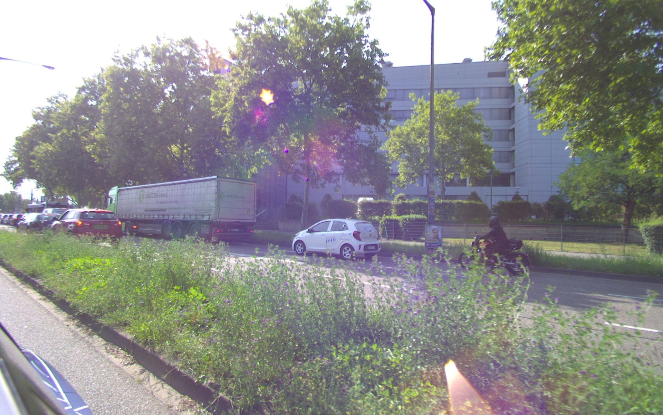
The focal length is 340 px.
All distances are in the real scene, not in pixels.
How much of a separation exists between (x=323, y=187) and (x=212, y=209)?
19.4 ft

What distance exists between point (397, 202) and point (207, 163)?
17.3 m

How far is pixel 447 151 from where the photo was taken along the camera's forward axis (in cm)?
3404

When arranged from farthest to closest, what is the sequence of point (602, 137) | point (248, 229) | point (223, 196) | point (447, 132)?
point (447, 132)
point (248, 229)
point (223, 196)
point (602, 137)

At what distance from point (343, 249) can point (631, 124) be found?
11.9m

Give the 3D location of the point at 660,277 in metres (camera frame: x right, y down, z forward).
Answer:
(8.60, 1.78, 8.87)

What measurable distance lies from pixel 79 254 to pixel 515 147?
62513 mm

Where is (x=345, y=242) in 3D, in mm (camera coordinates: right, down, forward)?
(682, 1239, 12260)

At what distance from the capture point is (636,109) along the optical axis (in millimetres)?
12330

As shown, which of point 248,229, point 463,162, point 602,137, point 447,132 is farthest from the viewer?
point 463,162

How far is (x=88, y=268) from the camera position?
6895 millimetres

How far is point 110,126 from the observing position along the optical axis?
26.4 m

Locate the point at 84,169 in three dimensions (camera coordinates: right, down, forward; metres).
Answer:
(-24.78, -3.70, 35.34)

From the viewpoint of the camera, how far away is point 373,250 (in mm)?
12488

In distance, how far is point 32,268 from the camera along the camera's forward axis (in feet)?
23.1

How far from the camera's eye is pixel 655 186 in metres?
21.7

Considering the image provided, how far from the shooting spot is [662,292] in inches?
297

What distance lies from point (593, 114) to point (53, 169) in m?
43.6

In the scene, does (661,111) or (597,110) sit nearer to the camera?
(597,110)

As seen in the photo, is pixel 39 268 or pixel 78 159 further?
pixel 78 159

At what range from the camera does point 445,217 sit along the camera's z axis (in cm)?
3003

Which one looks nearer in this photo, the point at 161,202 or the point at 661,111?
the point at 661,111

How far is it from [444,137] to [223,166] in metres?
20.7
